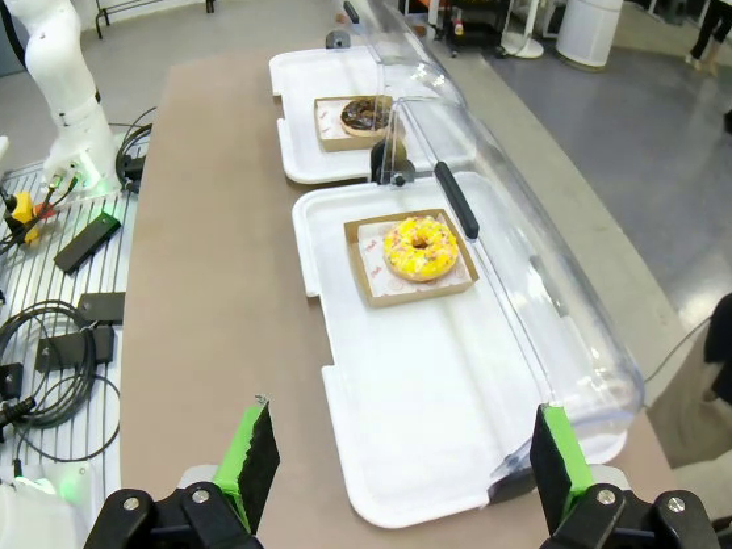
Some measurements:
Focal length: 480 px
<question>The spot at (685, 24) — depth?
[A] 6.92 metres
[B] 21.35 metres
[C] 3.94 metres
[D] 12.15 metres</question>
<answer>C</answer>
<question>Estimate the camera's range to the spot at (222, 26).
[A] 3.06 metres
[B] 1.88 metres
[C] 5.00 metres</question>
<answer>A</answer>
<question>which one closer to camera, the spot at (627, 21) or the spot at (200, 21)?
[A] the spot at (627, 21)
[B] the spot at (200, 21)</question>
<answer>B</answer>
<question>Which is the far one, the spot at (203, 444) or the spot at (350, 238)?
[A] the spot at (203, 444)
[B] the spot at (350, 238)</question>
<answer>B</answer>
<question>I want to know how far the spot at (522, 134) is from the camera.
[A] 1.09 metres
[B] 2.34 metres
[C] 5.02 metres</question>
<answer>B</answer>
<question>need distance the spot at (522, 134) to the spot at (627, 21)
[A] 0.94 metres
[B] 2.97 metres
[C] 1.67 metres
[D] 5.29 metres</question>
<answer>B</answer>
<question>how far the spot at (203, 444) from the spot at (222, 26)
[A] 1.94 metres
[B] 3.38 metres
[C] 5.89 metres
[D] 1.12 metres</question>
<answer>B</answer>
